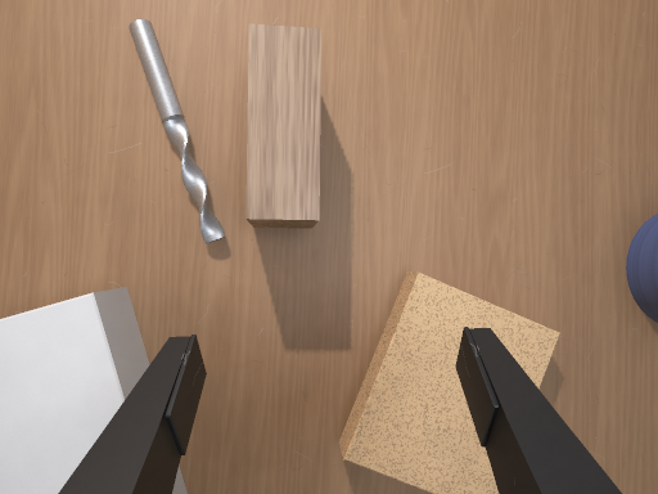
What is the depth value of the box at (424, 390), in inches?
About 8.8in
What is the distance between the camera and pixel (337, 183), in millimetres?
About 244mm
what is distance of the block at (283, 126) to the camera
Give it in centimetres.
About 19.2cm
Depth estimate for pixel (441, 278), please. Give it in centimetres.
About 24.8cm
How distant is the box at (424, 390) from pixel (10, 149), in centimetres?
About 24.6cm
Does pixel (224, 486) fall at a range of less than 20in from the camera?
Yes
